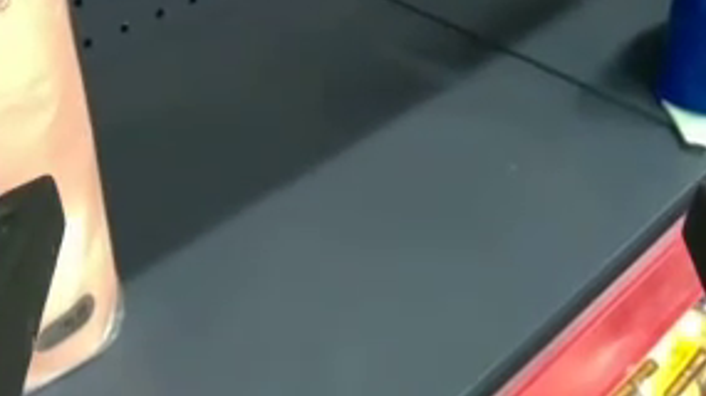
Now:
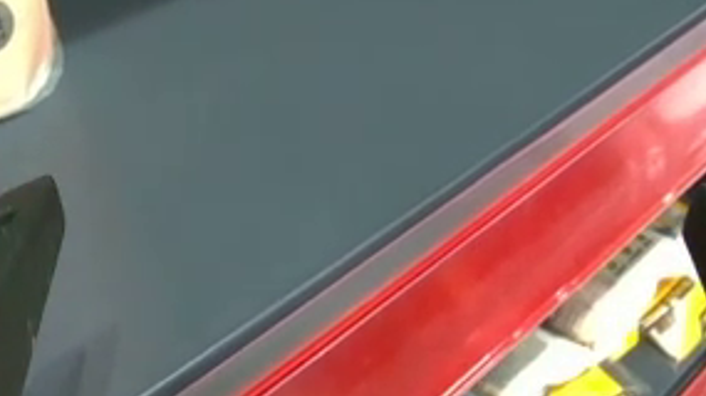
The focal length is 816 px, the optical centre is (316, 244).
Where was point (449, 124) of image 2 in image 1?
[423, 372]
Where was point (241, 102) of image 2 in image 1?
[265, 345]
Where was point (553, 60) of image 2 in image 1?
[505, 305]
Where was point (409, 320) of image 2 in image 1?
out of view
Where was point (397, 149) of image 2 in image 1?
out of view
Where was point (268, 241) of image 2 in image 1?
out of view
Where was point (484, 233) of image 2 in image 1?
out of view
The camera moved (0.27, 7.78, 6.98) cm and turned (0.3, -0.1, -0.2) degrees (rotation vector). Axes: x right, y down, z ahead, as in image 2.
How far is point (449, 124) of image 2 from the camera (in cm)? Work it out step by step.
In image 1: (423, 372)
Lens distortion: small
Corrected for the turn = (423, 372) rotated by (-0.3, 0.1, 0.2) degrees = (424, 377)
Shift in y = 377 - 124 = 253 px
Pixels from centre = 377 - 244 = 133 px
Depth = (focal length * move down - pixels from centre * move ahead) / shift = (816 * 7.78 - 133 * 6.98) / 253 = (6348.48 - 928.34) / 253 = 5420.14 / 253 = 21.4 cm
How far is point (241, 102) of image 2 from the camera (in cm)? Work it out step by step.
In image 1: (265, 345)
Lens distortion: small
Corrected for the turn = (265, 345) rotated by (-0.3, 0.1, 0.2) degrees = (266, 349)
Shift in y = 349 - 102 = 247 px
Pixels from centre = 349 - 244 = 105 px
Depth = (focal length * move down - pixels from centre * move ahead) / shift = (816 * 7.78 - 105 * 6.98) / 247 = (6348.48 - 732.9) / 247 = 5615.58 / 247 = 22.7 cm
